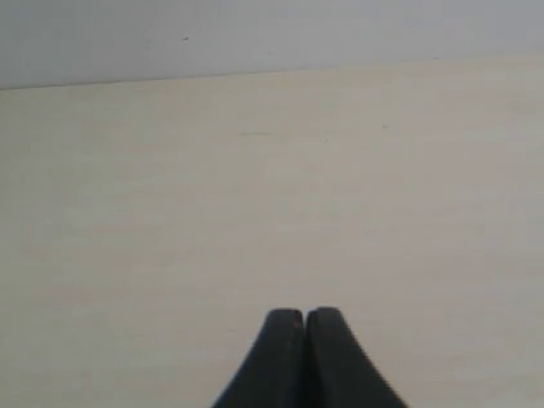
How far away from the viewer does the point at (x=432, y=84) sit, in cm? 61.9 cm
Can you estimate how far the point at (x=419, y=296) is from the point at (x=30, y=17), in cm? 50.0 cm
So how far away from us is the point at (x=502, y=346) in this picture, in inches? 13.6 in
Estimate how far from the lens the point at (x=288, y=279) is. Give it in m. 0.407 m
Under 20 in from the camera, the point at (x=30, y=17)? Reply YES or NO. NO
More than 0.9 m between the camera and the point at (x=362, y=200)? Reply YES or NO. NO
